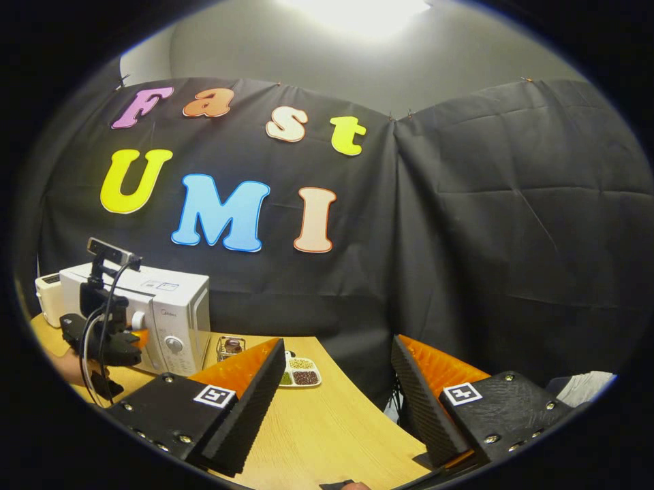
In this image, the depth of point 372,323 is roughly 89.6 cm.
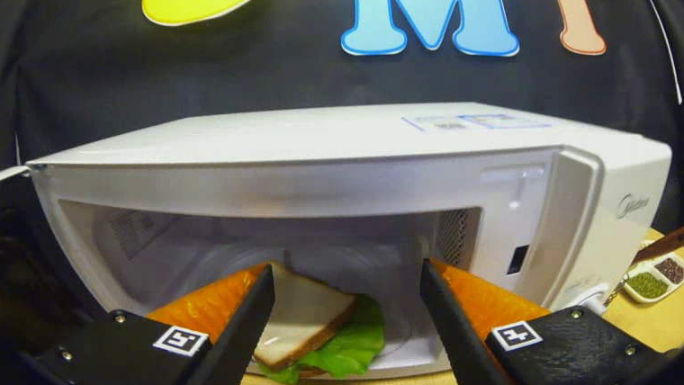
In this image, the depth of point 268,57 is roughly 42.7 cm.
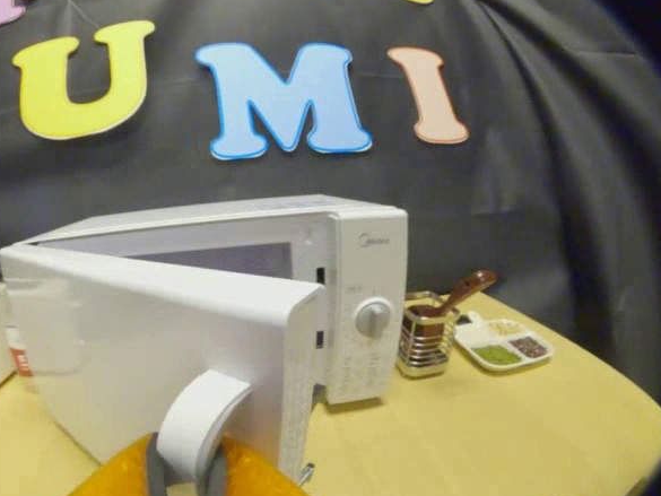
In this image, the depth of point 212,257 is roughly 36.7 cm.
